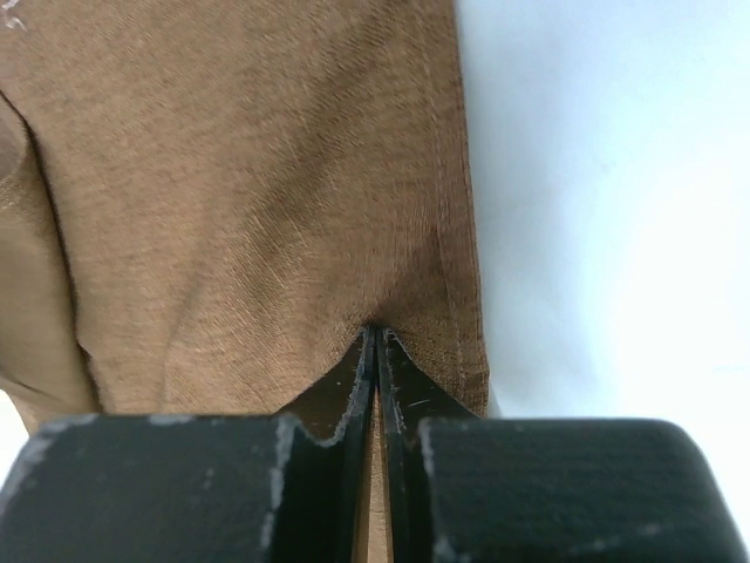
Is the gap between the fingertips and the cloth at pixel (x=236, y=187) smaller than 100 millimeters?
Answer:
Yes
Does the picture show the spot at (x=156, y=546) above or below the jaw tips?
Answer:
Below
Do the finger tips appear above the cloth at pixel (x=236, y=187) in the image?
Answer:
No
